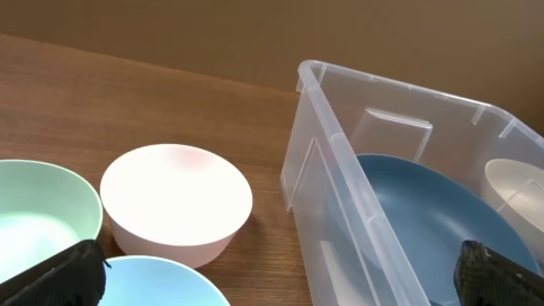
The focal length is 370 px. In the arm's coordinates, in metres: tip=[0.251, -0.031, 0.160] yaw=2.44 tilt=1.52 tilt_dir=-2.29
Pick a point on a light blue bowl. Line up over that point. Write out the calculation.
Light blue bowl: pixel (163, 297)
Going straight down, the gripper lands: below the picture
Error right in the picture ≈ -0.034 m
Error up in the picture ≈ 0.088 m
Picture right, in the arm's axes = (cos(yaw), sin(yaw)) = (cos(2.44), sin(2.44)) = (-0.764, 0.645)
Picture up, in the arm's axes = (-sin(yaw), cos(yaw)) = (-0.645, -0.764)
Move = error right · picture right + error up · picture up = -0.034 · (-0.764, 0.645) + 0.088 · (-0.645, -0.764) = (-0.031, -0.089) m
Goal = tip + move = (0.251, -0.031) + (-0.031, -0.089) = (0.220, -0.120) m
Distance to move = √((-0.031)² + (-0.089)²) = 0.094 m
Lined up before moving (within 0.02 m)? 0.094 ≥ 0.02, so no
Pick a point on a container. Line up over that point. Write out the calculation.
Container: pixel (407, 123)
Going straight down, the gripper lands: below the picture
Error right in the picture ≈ 0.177 m
Error up in the picture ≈ 0.311 m
Picture right, in the arm's axes = (cos(yaw), sin(yaw)) = (cos(2.44), sin(2.44)) = (-0.764, 0.645)
Picture up, in the arm's axes = (-sin(yaw), cos(yaw)) = (-0.645, -0.764)
Move = error right · picture right + error up · picture up = 0.177 · (-0.764, 0.645) + 0.311 · (-0.645, -0.764) = (-0.336, -0.123) m
Goal = tip + move = (0.251, -0.031) + (-0.336, -0.123) = (-0.085, -0.154) m
Distance to move = √((-0.336)² + (-0.123)²) = 0.358 m
Lined up before moving (within 0.02 m)? 0.358 ≥ 0.02, so no
